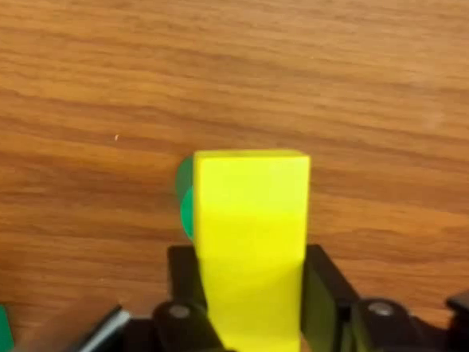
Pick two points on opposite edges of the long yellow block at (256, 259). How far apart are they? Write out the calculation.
True span: about 2.9 cm
Opposite edges: (198, 257), (303, 262)
Span in pixels = sqrt((303 - 198)^2 + (262 - 257)^2) = 105 px
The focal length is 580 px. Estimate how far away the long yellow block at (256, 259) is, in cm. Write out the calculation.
Depth = focal length * true span / span in pixels = 580 * 2.9 / 105 = 16.0 cm
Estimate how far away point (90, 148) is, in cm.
26.9
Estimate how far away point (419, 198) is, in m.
0.273
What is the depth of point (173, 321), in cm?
12.3
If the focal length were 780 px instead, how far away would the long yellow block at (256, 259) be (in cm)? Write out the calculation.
Depth = focal length * true span / span in pixels = 780 * 2.9 / 105 = 21.5 cm
